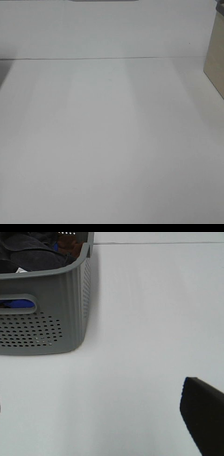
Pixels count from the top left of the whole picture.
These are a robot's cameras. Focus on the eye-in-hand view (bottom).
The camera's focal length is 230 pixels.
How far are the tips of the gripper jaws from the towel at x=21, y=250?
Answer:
44.2 centimeters
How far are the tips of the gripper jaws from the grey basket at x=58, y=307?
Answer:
23.0 centimeters
